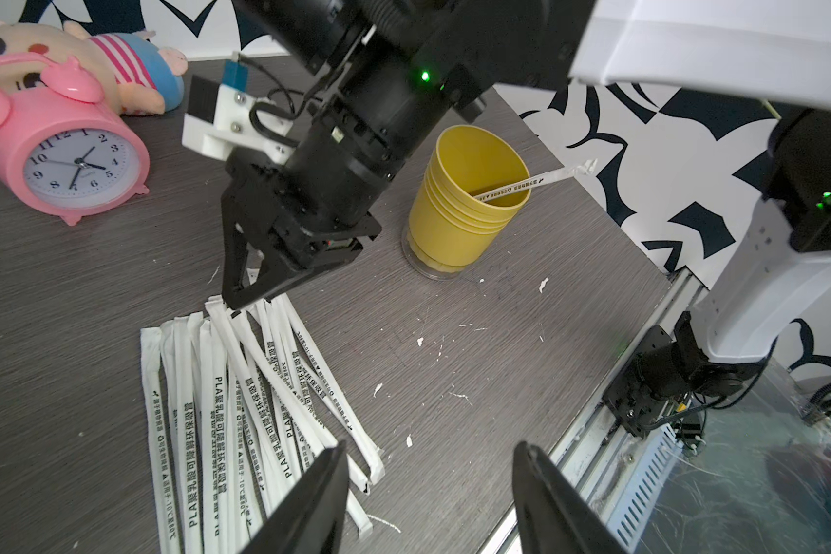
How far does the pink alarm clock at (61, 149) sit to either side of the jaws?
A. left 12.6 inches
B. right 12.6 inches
A. left 12.6 inches
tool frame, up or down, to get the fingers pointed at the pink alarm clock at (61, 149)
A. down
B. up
B. up
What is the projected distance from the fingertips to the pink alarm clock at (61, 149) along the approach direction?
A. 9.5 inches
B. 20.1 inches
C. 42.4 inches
A. 9.5 inches
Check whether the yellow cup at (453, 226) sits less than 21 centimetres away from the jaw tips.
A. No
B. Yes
A. No
